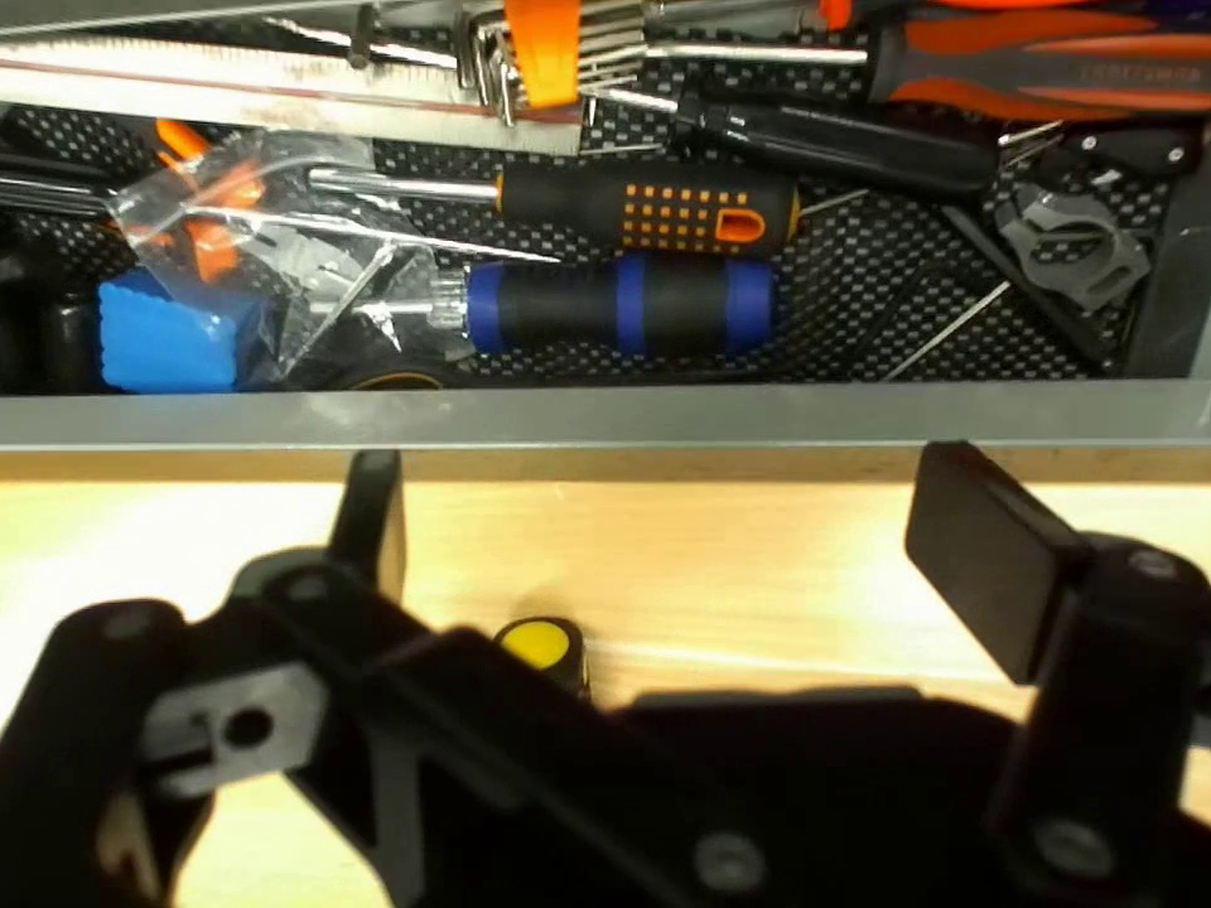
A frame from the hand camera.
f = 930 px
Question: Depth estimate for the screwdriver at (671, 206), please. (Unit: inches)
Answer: It's 14.8 inches away.

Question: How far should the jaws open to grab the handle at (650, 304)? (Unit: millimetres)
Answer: Looks like 38 millimetres.

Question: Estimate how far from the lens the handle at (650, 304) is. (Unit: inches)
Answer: Roughly 15.3 inches.

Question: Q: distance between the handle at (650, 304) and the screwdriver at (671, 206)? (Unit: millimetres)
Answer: Straight line: 40 millimetres.

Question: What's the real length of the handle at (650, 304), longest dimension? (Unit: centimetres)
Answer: That's around 13.0 centimetres.

